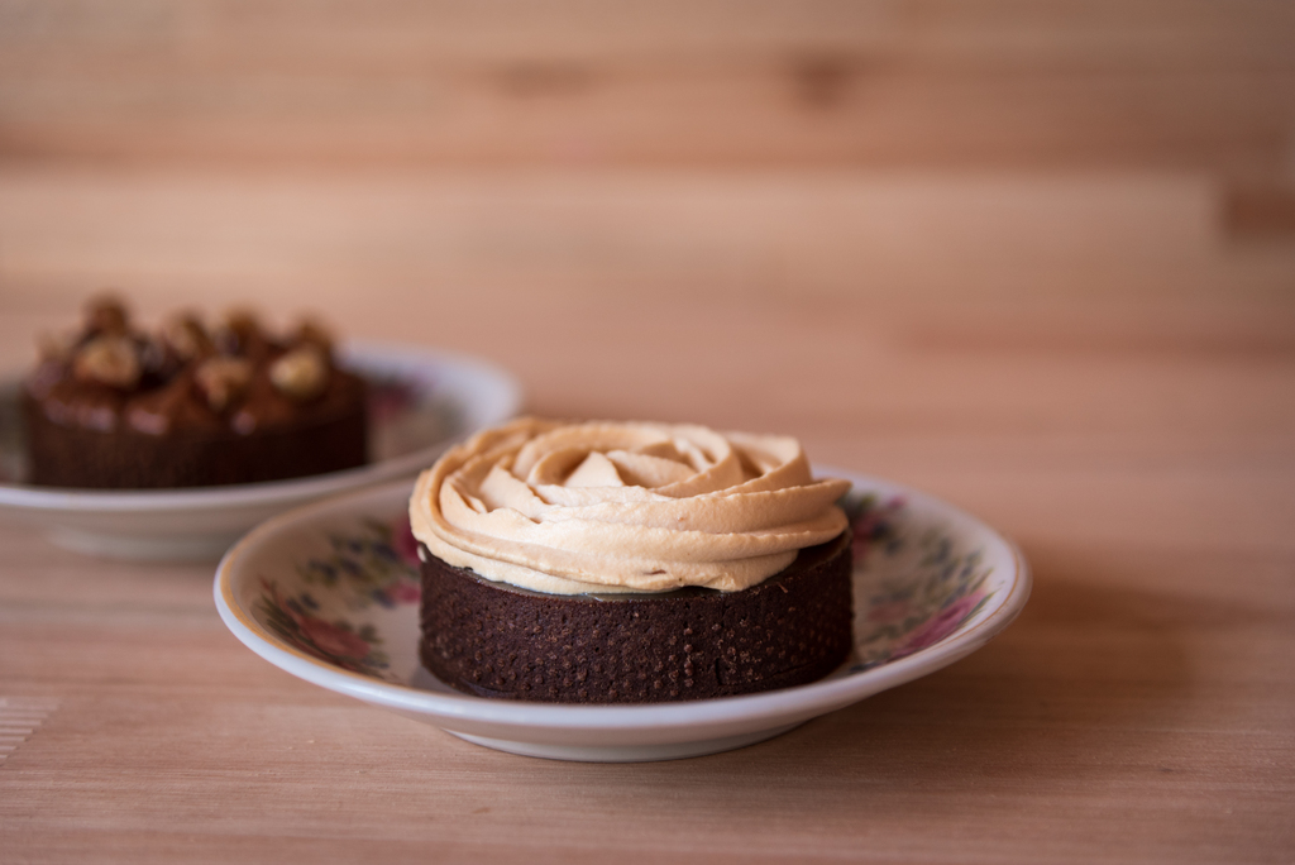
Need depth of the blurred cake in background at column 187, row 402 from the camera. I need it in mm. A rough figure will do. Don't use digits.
four hundred forty millimetres
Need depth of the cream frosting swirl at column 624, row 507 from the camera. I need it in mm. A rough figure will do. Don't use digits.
three hundred twenty-three millimetres
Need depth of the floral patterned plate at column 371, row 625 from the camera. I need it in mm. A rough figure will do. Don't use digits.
three hundred seventy-one millimetres
